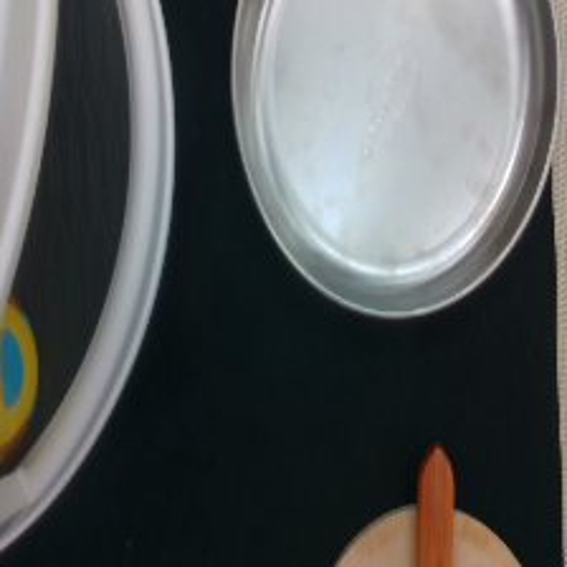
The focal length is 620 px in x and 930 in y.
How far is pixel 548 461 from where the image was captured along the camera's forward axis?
32.1 centimetres

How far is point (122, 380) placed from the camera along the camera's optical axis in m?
0.309

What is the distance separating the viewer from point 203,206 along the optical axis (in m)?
0.325

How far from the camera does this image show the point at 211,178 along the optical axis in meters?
0.326

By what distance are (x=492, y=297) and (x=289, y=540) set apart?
5.27 inches

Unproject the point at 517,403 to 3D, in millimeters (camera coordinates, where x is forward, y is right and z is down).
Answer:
(322, 116, 41)

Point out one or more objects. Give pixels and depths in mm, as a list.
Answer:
- plate (396, 145): 326 mm
- wooden disc (388, 542): 315 mm
- two-tier turntable (135, 254): 302 mm

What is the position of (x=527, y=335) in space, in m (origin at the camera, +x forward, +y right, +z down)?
(0.323, 0.121, 0.018)

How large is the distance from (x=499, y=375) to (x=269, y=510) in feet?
0.417

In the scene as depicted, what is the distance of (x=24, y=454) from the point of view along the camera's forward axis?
11.90 inches

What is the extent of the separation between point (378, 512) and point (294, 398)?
0.189 ft

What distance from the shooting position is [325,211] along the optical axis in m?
0.325

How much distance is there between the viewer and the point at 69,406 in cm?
30.3

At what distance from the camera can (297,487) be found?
32.1cm
